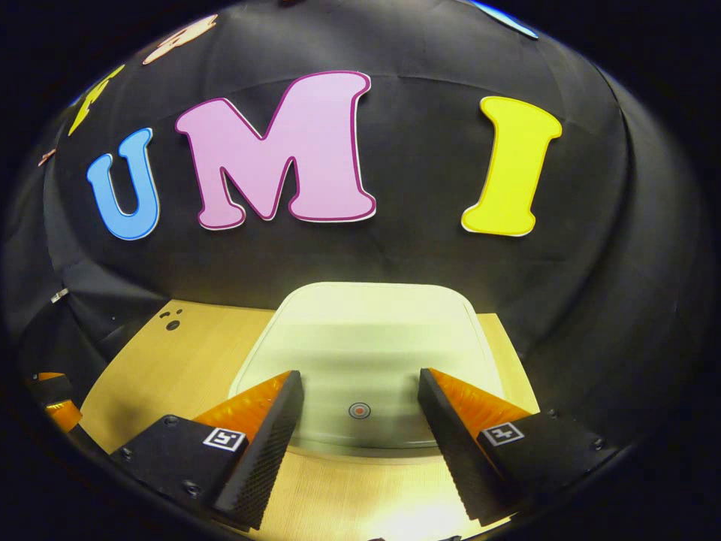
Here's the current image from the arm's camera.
I need the actual distance from the spot at (x=386, y=317) to the spot at (x=373, y=349), not the on-screen one. A rough figure will do.
About 2 inches, straight-line.
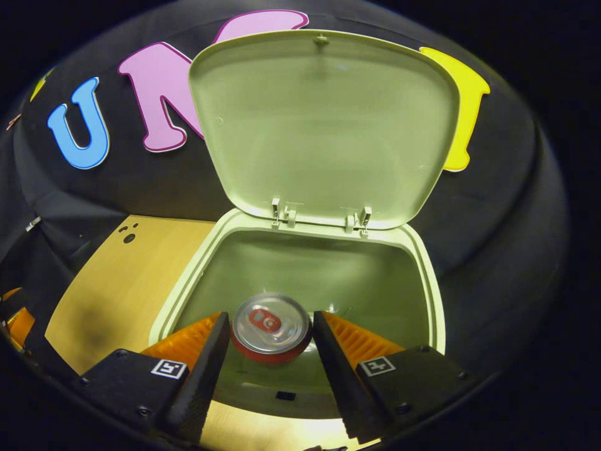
I need the actual distance from the spot at (x=297, y=148) to the spot at (x=218, y=185), not the on-screen one. A rough figure will do.
About 13 inches, straight-line.
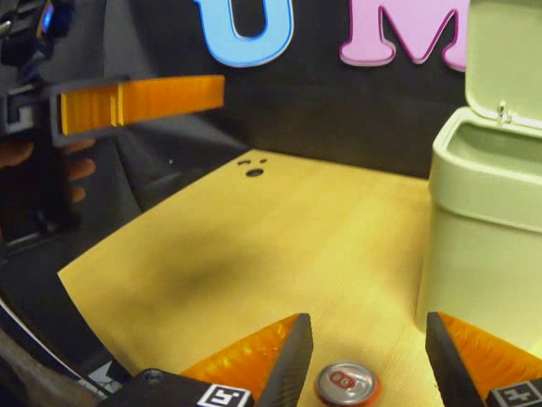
I need the actual distance from the desktop @ (x=255, y=249) to the spot at (x=200, y=216), not the on-screen one. A rough figure will do.
About 8 inches, straight-line.
